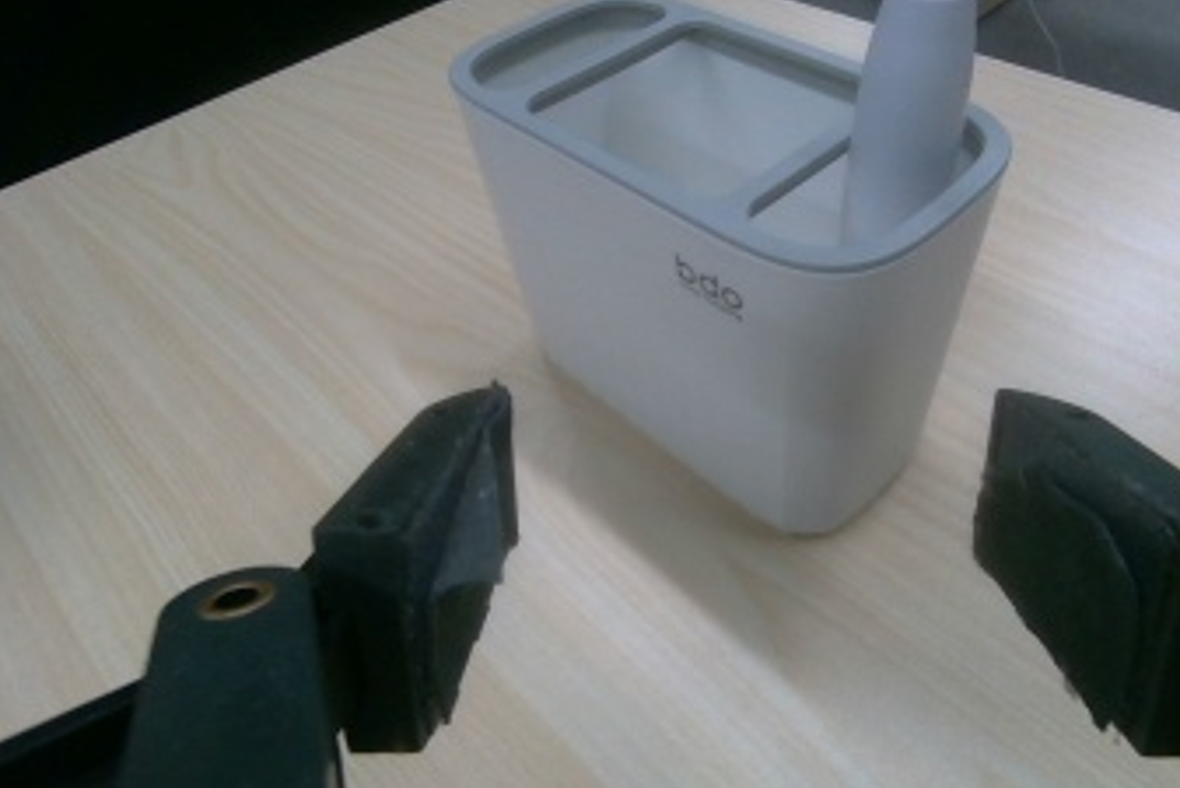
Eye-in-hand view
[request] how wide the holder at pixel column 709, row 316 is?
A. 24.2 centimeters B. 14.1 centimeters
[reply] B
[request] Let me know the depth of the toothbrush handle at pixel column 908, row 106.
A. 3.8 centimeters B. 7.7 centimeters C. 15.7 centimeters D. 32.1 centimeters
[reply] C
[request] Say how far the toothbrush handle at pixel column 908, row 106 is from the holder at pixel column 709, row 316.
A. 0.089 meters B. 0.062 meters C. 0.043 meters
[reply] B
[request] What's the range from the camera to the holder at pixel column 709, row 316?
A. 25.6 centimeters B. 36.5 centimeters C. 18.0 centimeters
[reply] C
